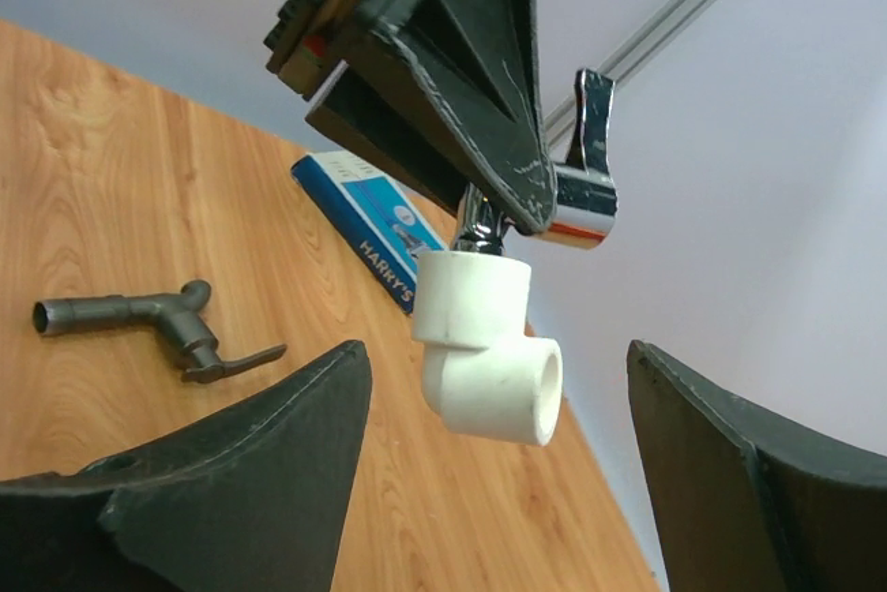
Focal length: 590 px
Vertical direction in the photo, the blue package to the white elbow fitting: down.
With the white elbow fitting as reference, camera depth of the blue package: farther.
